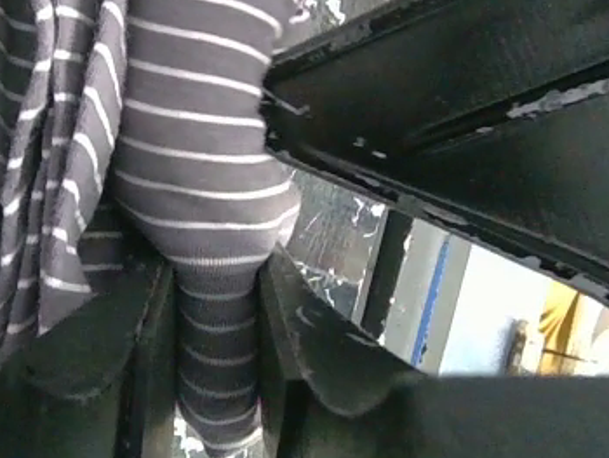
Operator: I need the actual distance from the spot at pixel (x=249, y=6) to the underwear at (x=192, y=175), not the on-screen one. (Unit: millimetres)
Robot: 30
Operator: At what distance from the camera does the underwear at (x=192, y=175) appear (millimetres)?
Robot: 112
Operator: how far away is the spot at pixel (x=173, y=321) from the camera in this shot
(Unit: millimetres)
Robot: 117
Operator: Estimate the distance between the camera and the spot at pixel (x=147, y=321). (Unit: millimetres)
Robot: 94
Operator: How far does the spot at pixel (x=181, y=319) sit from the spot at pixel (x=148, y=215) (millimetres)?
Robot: 21
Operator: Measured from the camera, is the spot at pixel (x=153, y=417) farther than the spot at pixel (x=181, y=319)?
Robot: no
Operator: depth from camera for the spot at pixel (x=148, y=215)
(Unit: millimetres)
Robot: 113
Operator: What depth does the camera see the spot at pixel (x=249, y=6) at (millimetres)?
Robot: 110
